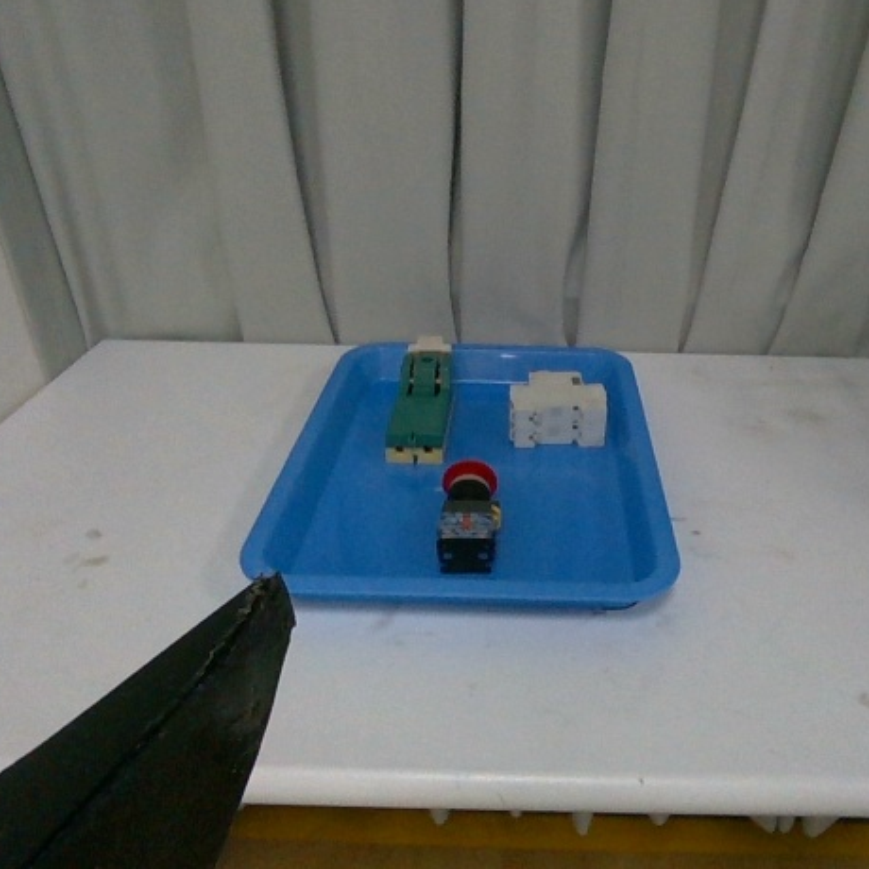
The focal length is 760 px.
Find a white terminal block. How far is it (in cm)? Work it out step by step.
Position in the image: (556, 407)
Edges: (511, 408), (607, 408)
Size in pixels = 607 - 511 = 96 px
Physical size ≈ 7.6 cm
Depth = focal length * physical size / size in pixels = 760 * 7.6 / 96 = 60.2 cm
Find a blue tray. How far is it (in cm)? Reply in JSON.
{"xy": [346, 524], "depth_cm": 52.7}
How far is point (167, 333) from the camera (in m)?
0.772
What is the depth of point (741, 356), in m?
0.773
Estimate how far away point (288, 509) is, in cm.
49.6
